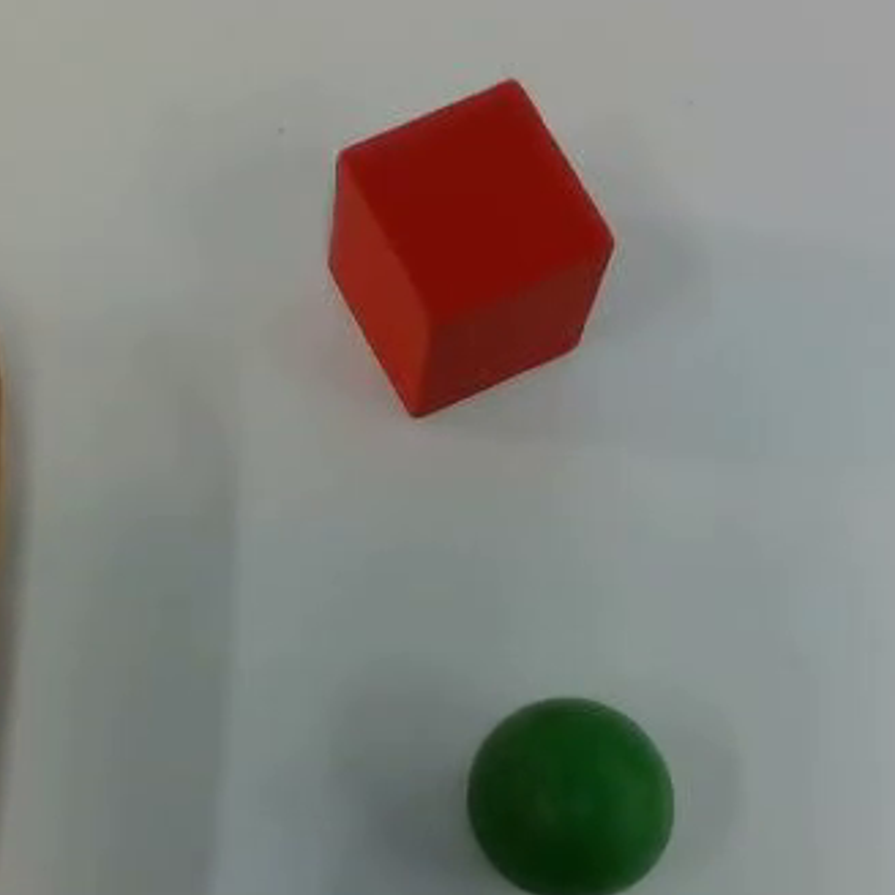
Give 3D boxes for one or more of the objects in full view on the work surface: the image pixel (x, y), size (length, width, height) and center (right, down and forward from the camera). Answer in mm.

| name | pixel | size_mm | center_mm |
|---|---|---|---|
| red cube | [470, 255] | [53, 50, 49] | [1, -42, 415] |

